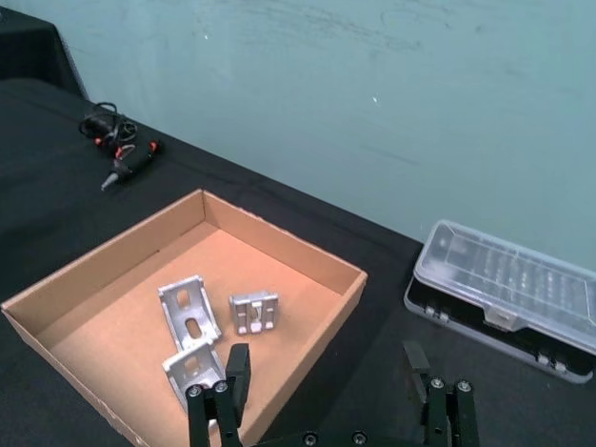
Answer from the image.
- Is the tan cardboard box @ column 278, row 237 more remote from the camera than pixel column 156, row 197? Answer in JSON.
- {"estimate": false}
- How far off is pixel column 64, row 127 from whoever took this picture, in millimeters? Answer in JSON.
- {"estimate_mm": 559}
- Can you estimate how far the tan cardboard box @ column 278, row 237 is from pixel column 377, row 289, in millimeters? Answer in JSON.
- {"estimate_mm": 108}
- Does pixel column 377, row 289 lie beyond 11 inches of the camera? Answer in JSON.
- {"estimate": true}
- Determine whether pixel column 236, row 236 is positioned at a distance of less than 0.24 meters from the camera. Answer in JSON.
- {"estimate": false}
